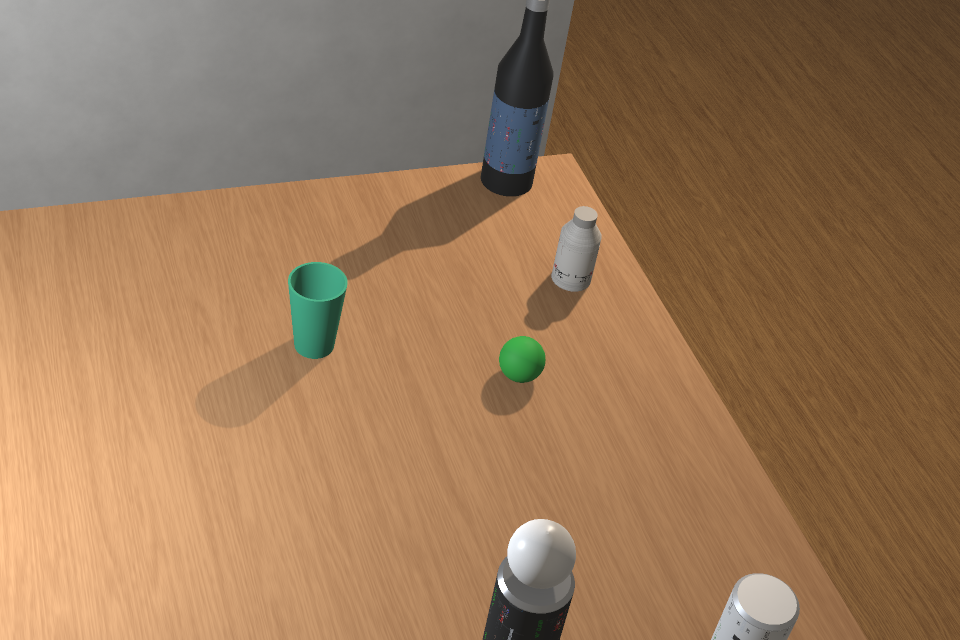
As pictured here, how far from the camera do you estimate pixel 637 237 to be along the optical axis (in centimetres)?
320.4

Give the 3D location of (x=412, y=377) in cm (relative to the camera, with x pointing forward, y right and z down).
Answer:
(160.5, -8.2, 6.9)

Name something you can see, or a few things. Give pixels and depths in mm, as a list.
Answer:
- cup (312, 314): 1545 mm
- ball (522, 359): 1582 mm

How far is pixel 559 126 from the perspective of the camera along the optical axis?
3504 mm

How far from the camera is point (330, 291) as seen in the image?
1596 mm

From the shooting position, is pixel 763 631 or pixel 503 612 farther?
pixel 763 631

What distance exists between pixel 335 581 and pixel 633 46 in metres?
2.753

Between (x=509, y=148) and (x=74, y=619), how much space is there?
34.11 inches

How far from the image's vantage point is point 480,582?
140.0 cm

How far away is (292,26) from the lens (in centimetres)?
180.7

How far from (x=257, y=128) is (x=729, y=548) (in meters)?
0.904

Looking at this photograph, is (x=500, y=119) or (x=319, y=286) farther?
(x=500, y=119)

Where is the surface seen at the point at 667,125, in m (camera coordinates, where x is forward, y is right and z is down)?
(3.572, 0.504, -0.523)

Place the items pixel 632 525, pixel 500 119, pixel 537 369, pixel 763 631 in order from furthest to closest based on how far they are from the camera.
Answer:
pixel 500 119 → pixel 537 369 → pixel 632 525 → pixel 763 631

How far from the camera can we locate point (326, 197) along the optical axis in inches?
72.23

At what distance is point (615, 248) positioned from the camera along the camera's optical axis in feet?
6.015

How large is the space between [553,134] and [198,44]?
1791 mm

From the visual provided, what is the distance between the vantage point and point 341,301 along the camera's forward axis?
1.554 meters
